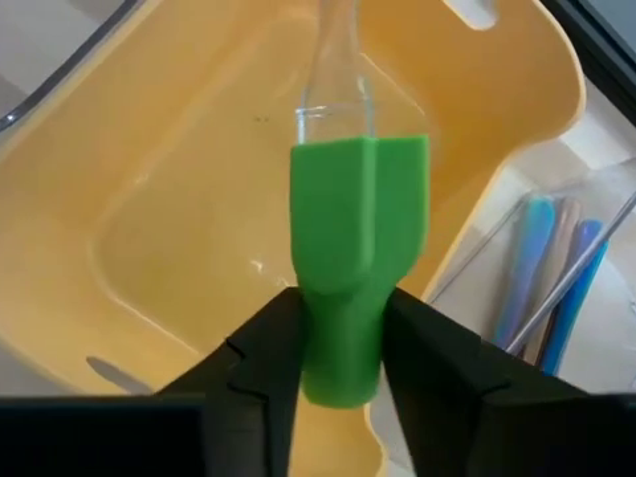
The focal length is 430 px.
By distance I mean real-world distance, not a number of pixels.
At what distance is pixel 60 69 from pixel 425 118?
18.0cm

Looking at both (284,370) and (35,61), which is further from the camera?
(35,61)

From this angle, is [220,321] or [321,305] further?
[220,321]

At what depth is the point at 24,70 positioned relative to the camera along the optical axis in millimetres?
179

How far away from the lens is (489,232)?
0.26m

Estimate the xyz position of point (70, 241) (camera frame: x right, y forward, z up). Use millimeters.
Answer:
(-99, 170, -1)

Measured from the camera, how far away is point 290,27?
0.22m

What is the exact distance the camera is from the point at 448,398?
0.07 m

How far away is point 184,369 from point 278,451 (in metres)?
0.13

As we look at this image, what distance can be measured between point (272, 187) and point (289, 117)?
37mm

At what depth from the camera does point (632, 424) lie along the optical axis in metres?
0.04

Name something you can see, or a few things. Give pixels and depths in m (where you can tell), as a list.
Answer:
- orange plastic tray [60, 252]: 0.163 m
- clear handle [338, 82]

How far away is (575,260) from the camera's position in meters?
0.28

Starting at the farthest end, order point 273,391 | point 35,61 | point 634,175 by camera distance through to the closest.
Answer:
point 634,175, point 35,61, point 273,391

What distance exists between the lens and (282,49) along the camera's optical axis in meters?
0.21

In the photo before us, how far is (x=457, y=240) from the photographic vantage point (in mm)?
186

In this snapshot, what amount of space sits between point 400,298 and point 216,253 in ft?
0.39

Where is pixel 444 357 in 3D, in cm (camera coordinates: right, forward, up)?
(2.0, 7.1, -1.9)
